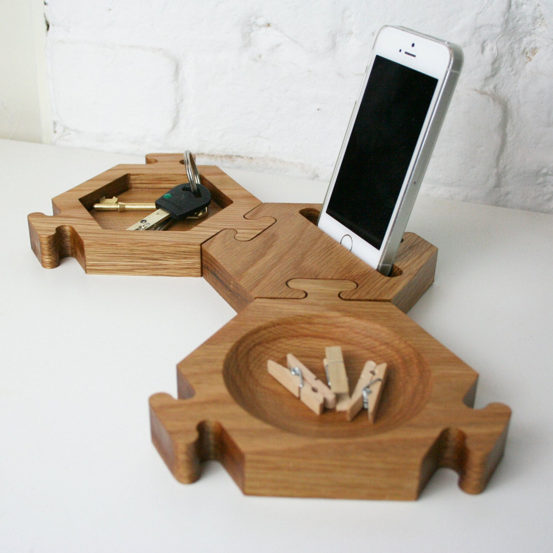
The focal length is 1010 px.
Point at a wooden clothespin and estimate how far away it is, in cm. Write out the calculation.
Location: (337, 376)
Edge pixels: (330, 346), (344, 410)
Span in pixels = √((344 − 330)² + (410 − 346)²) = 66 px
Actual span ≈ 2.7 cm
Depth = focal length × actual span / span in pixels = 1010 × 2.7 / 66 = 41.3 cm
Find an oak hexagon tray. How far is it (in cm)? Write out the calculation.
Location: (327, 440)
Edge pixels: (152, 396), (509, 415)
Span in pixels = √((509 − 152)² + (415 − 396)²) = 358 px
Actual span ≈ 13.8 cm
Depth = focal length × actual span / span in pixels = 1010 × 13.8 / 358 = 38.9 cm
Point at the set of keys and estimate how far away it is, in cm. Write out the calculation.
Location: (169, 202)
Edge pixels: (95, 208), (208, 190)
Span in pixels = √((208 − 95)² + (208 − 190)²) = 114 px
Actual span ≈ 6.0 cm
Depth = focal length × actual span / span in pixels = 1010 × 6.0 / 114 = 53.2 cm
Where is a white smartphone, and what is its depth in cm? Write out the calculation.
Location: (388, 143)
Edge pixels: (355, 254), (423, 35)
Span in pixels = √((423 − 355)² + (254 − 35)²) = 229 px
Actual span ≈ 10.7 cm
Depth = focal length × actual span / span in pixels = 1010 × 10.7 / 229 = 47.2 cm
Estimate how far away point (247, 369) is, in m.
0.417
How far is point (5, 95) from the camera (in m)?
0.653
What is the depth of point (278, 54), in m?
0.589
